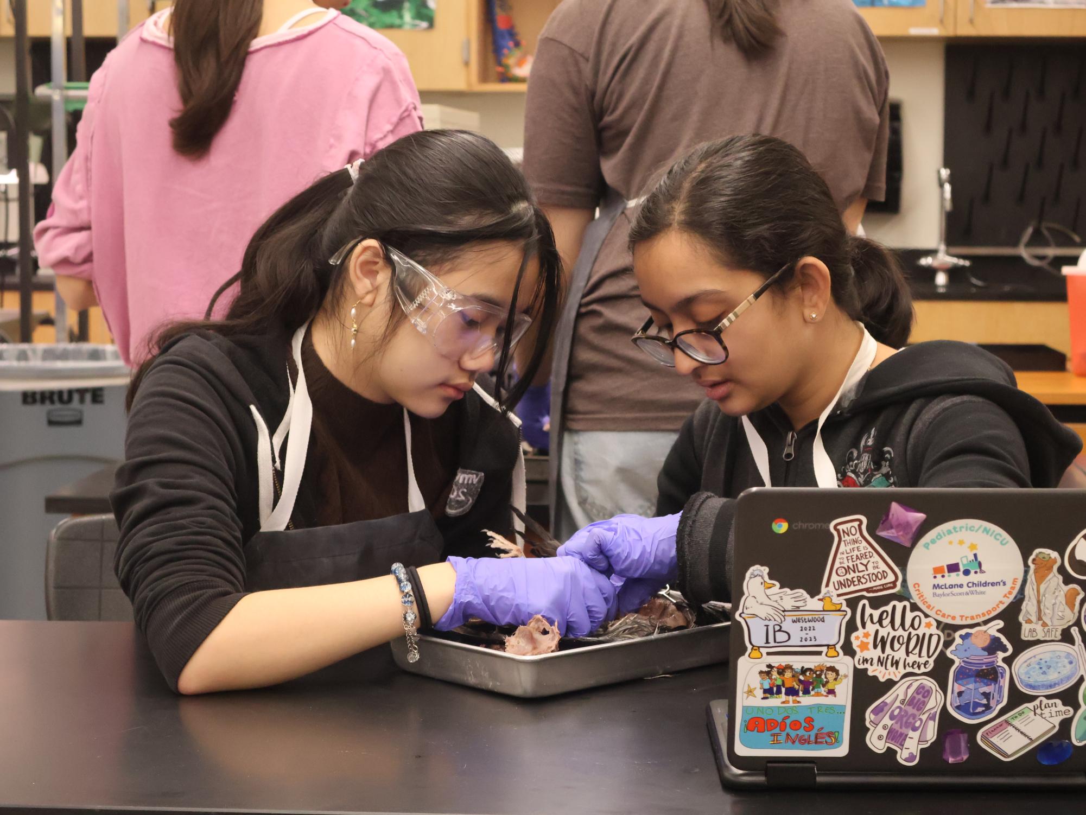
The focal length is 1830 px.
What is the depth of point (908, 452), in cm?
213.0
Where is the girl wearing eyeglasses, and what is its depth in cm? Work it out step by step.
Pixel: (345, 430)
Edges: (211, 690), (489, 143)
Apparent size = sqrt((489 - 211)^2 + (690 - 143)^2) = 614 px
Actual size ≈ 72.7 cm
Depth = focal length * actual size / apparent size = 1830 * 72.7 / 614 = 216.7 cm
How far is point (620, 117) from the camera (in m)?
2.588
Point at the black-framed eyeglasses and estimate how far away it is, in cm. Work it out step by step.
Pixel: (698, 337)
Edges: (652, 357), (791, 266)
Apparent size = sqrt((791 - 652)^2 + (357 - 266)^2) = 166 px
Actual size ≈ 19.6 cm
Depth = focal length * actual size / apparent size = 1830 * 19.6 / 166 = 216.1 cm
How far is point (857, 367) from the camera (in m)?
2.233
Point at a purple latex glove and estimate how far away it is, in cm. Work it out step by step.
Pixel: (531, 592)
Edges: (455, 588), (616, 597)
Apparent size = sqrt((616 - 455)^2 + (597 - 588)^2) = 161 px
Actual size ≈ 17.1 cm
Depth = focal length * actual size / apparent size = 1830 * 17.1 / 161 = 194.4 cm
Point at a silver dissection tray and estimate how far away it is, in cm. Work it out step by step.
Pixel: (565, 662)
Edges: (399, 665), (724, 652)
Apparent size = sqrt((724 - 399)^2 + (665 - 652)^2) = 325 px
Actual size ≈ 33.2 cm
Depth = focal length * actual size / apparent size = 1830 * 33.2 / 325 = 186.9 cm
